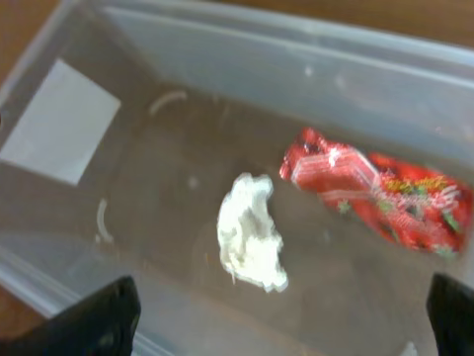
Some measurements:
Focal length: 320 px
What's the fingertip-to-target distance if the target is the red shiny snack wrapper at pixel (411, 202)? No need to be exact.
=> The fingertips are 15 centimetres from the red shiny snack wrapper.
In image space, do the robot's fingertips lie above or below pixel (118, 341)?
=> In the picture, the robot's fingertips are above pixel (118, 341).
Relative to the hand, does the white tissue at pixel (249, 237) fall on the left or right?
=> That's left.
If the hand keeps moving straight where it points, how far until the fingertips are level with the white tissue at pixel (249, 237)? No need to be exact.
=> Around 10 centimetres to go.
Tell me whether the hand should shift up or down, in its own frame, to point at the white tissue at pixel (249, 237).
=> To aim directly at the white tissue at pixel (249, 237), the end effector must shift, in its own frame, down.
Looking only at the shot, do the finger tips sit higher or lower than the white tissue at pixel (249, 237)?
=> The finger tips are lower in the shot.
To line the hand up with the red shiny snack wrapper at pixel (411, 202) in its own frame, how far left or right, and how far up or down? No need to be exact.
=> The alignment correction needed for the red shiny snack wrapper at pixel (411, 202) in the gripper's frame is 9 centimetres right and 4 centimetres down.
